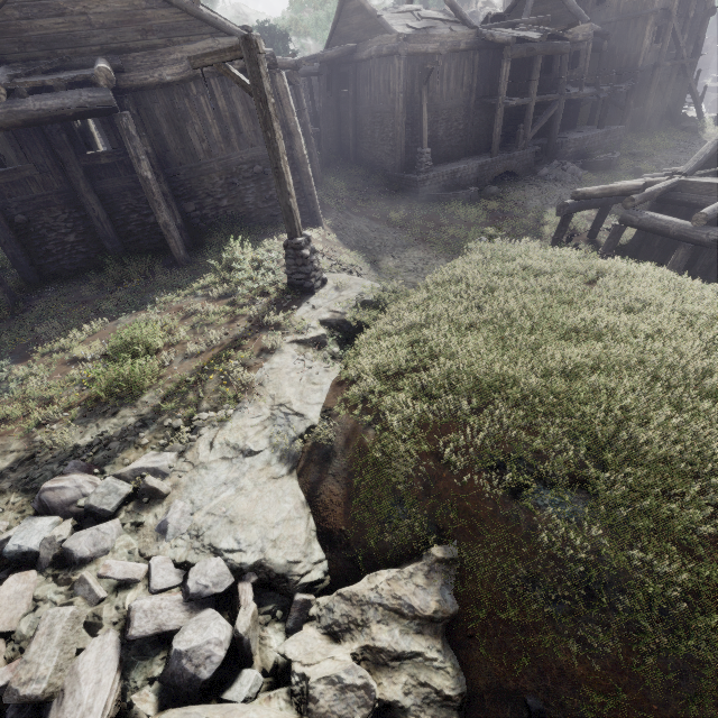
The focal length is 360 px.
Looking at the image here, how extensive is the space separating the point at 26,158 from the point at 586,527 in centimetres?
1540

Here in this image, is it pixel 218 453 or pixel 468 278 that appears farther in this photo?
pixel 468 278

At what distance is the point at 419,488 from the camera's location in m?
4.41

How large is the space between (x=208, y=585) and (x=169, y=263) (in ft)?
35.0

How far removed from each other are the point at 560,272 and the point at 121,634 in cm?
822

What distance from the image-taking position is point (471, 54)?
19531 millimetres

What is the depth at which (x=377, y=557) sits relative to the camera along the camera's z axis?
4207 millimetres

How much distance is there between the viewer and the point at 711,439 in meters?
3.91

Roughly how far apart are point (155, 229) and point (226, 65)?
729 centimetres

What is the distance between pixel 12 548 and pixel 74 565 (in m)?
0.74

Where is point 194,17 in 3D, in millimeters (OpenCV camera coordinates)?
(-4721, -9813, 10312)

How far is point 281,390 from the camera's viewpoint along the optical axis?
19.9 ft

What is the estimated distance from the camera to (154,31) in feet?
33.3

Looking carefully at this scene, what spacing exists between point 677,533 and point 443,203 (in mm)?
18714

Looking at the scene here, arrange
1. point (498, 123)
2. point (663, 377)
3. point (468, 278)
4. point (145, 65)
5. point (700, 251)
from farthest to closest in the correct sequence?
point (498, 123), point (700, 251), point (145, 65), point (468, 278), point (663, 377)

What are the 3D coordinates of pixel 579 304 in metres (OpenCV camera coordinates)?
(3.57, -0.88, 5.81)

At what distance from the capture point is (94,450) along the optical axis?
5199 millimetres

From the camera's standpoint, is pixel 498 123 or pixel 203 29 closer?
pixel 203 29

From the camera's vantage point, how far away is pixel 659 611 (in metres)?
3.23

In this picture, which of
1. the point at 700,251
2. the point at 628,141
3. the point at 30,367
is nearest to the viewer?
the point at 30,367

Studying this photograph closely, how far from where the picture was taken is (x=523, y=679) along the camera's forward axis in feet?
11.0

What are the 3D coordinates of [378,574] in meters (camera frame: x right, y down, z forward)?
(0.21, 2.32, 3.86)

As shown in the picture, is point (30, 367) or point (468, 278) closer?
point (468, 278)
